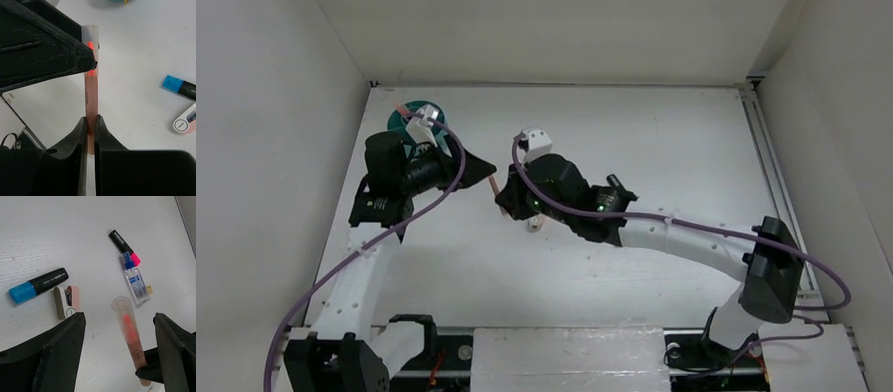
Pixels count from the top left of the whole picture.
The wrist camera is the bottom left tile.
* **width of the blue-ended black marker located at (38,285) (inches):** 1.1
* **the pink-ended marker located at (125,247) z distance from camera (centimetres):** 50.2
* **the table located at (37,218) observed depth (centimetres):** 37.1
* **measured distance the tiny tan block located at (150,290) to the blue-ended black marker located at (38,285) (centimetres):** 29.7
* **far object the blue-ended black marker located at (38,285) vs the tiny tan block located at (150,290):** tiny tan block
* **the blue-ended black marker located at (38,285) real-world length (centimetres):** 10.4
